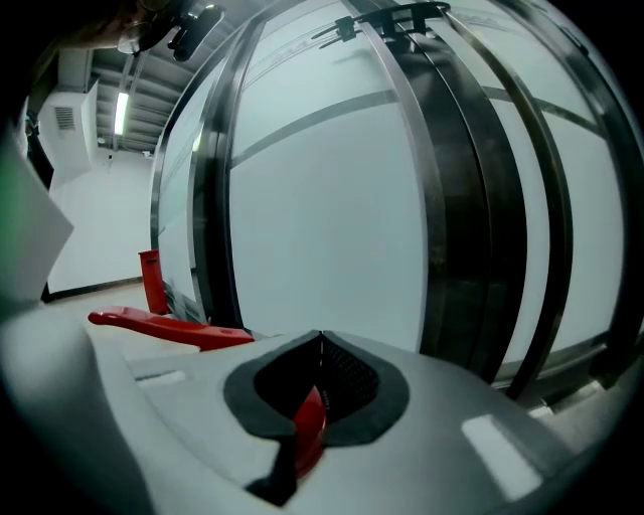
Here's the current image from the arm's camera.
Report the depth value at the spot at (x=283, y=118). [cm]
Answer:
I'd estimate 35.1 cm.
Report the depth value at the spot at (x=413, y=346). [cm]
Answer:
I'd estimate 26.5 cm.
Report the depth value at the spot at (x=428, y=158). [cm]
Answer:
I'd estimate 20.5 cm.
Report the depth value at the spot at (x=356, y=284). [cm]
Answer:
I'd estimate 30.8 cm.
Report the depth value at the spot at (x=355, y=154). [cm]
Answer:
I'd estimate 27.8 cm.
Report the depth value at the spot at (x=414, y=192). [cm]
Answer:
I'd estimate 23.9 cm.
